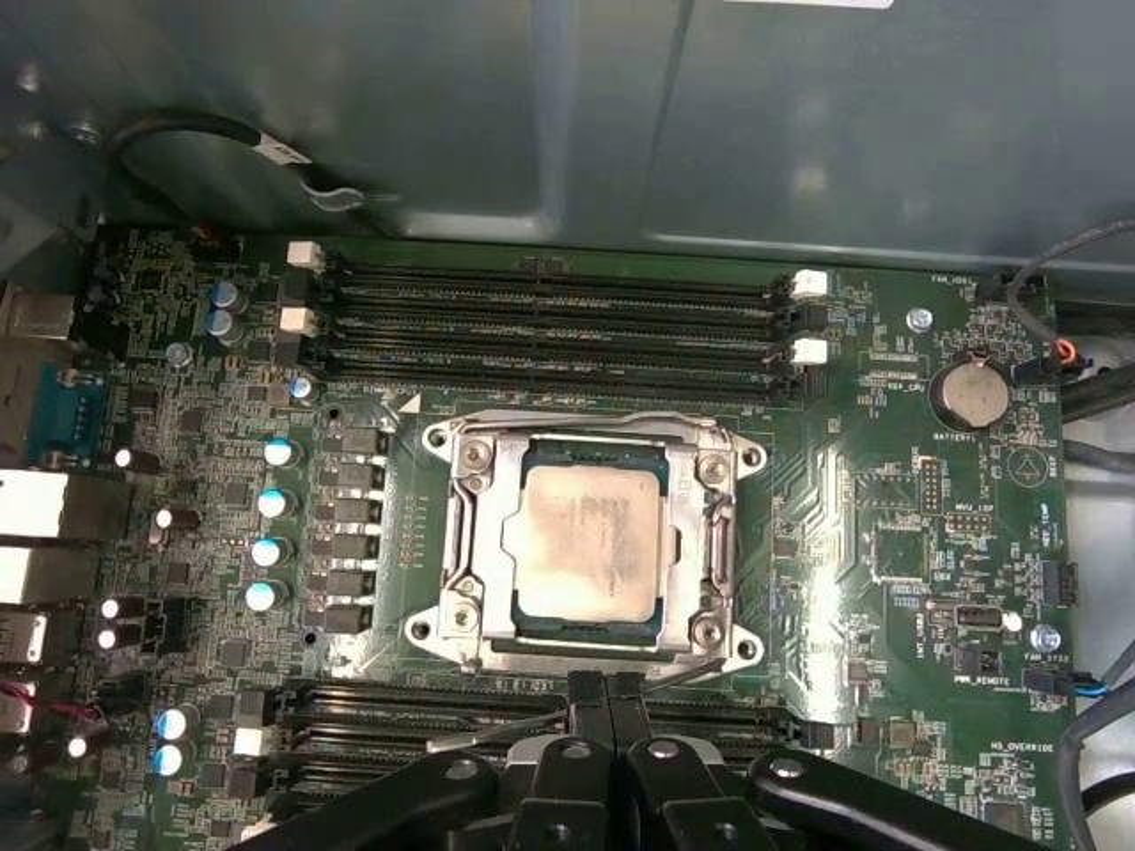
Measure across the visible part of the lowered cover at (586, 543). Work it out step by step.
Actual size ≈ 8.3 cm
Edges: (445, 539), (735, 548)
Size in pixels = √((735 − 445)² + (548 − 539)²) = 290 px
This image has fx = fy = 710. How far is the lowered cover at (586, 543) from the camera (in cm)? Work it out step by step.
Distance from the camera = focal length × actual size ÷ size in pixels = 710 × 8.3 ÷ 290 = 20.3 cm
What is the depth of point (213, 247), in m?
0.22
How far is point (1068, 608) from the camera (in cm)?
20.4
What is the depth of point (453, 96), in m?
0.16
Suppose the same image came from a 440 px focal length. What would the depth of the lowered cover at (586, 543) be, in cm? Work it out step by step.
Distance from the camera = focal length × actual size ÷ size in pixels = 440 × 8.3 ÷ 290 = 12.6 cm
